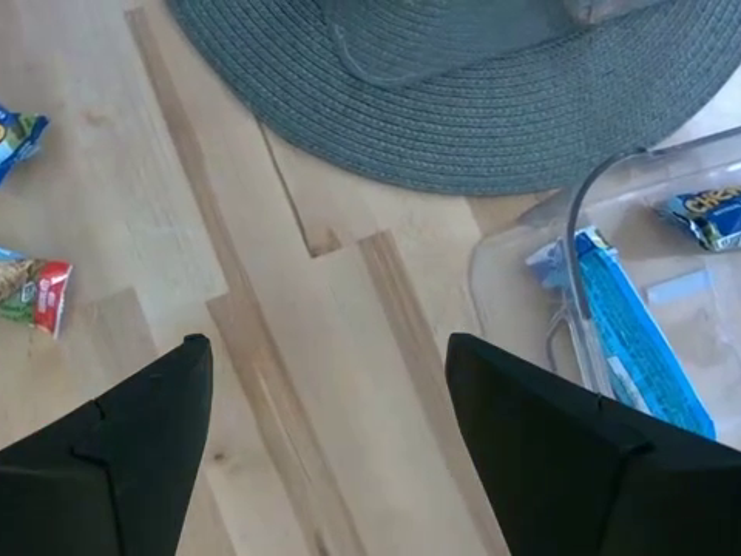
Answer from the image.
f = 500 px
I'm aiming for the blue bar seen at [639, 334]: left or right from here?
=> From what I can see, right.
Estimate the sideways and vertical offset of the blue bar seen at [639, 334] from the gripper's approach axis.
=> You'd move 15.5 centimetres to the right and 5.4 centimetres down.
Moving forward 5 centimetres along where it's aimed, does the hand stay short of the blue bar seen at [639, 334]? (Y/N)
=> Y
